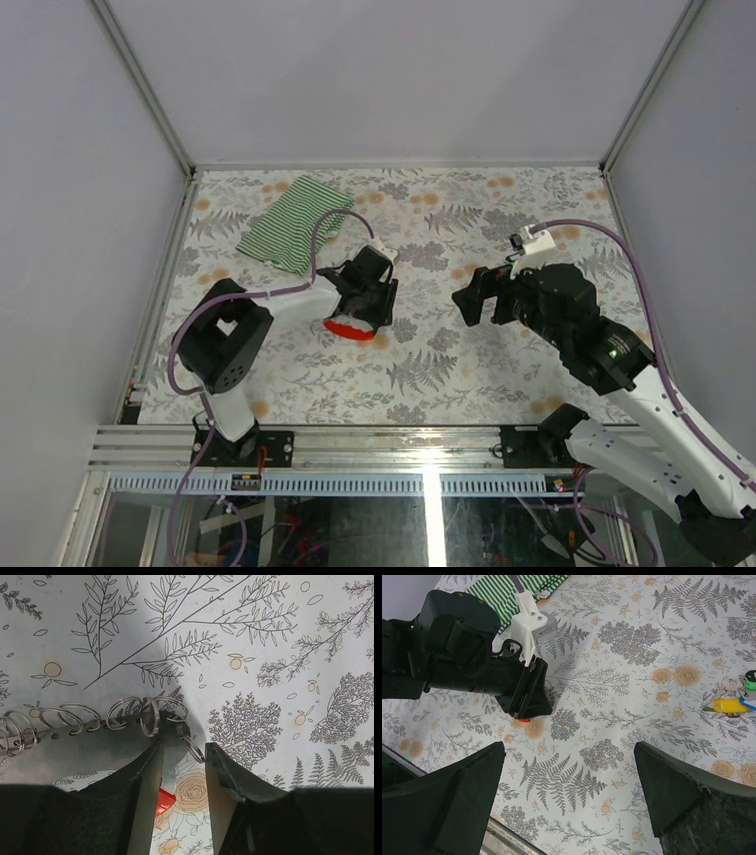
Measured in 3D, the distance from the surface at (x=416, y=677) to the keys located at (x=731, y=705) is 428 mm.
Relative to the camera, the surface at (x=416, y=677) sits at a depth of 242 mm.
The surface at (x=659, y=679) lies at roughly 400 mm from the camera.
